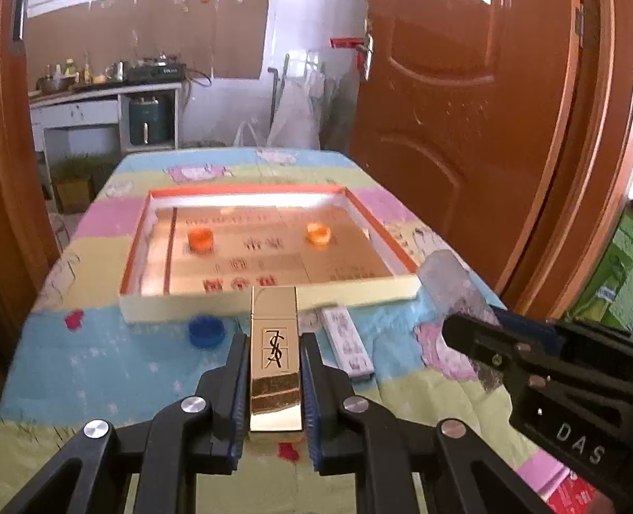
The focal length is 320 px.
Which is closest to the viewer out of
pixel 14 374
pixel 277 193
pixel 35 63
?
pixel 14 374

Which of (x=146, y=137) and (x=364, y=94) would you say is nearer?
(x=364, y=94)

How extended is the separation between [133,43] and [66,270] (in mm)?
2073

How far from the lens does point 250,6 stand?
1.614 metres

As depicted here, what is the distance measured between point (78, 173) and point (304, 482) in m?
2.082

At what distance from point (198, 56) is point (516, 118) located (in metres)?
1.952

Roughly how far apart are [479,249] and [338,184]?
38.0 cm

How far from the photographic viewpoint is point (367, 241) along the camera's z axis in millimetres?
425

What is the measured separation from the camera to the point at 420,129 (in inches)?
33.19

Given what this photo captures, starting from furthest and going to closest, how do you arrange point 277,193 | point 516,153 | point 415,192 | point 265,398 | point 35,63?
1. point 35,63
2. point 415,192
3. point 516,153
4. point 277,193
5. point 265,398

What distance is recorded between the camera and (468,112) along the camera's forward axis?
0.664 m

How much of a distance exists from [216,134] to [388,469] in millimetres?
2241

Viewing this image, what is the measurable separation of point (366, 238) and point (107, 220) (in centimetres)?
36.1

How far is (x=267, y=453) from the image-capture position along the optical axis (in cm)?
18.1

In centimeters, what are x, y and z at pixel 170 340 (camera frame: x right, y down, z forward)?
(-12.1, 7.0, 24.2)

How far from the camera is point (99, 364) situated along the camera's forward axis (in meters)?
0.202

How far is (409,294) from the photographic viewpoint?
334 millimetres

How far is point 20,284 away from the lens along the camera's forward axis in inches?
8.44

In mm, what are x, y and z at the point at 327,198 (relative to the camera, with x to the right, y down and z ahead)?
(17, -90, 492)

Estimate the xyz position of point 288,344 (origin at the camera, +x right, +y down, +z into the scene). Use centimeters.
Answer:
(-0.9, 3.1, 11.0)

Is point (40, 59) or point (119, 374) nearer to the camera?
point (119, 374)

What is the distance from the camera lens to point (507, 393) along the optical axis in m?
0.244

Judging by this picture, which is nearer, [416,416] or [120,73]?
[416,416]
